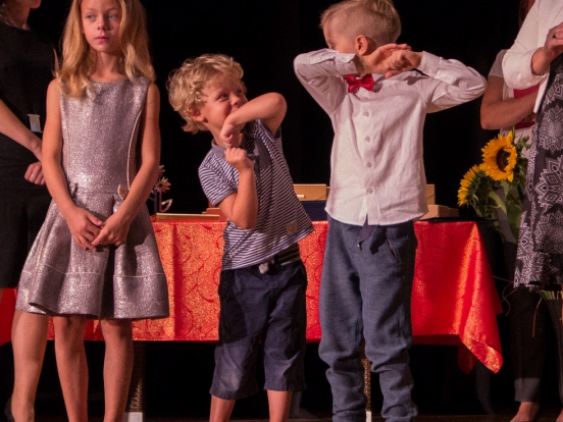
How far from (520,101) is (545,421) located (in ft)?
7.94

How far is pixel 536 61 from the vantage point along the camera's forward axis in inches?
208

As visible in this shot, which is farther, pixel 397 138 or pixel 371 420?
pixel 371 420

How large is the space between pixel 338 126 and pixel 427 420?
3.28 m

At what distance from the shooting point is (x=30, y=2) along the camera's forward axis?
277 inches

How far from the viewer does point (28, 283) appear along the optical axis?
5.54 metres

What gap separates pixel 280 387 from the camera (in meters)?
5.58

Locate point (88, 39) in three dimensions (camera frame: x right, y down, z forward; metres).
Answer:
(-0.48, -0.43, 5.68)

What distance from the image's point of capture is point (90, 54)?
5.74 meters

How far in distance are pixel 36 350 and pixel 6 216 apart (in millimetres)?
416

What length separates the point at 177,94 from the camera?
5769 mm

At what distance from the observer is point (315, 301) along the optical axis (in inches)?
274

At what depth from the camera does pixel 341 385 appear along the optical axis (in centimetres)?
516

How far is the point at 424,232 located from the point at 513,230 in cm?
49

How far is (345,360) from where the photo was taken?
204 inches

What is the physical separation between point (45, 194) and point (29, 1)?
692 mm

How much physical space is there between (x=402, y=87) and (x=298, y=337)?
0.76m

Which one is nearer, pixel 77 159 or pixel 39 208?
pixel 77 159

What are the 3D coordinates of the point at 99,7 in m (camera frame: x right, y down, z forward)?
(-0.45, -0.50, 5.62)

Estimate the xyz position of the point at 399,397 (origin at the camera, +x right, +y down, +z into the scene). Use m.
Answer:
(0.26, 0.41, 5.02)
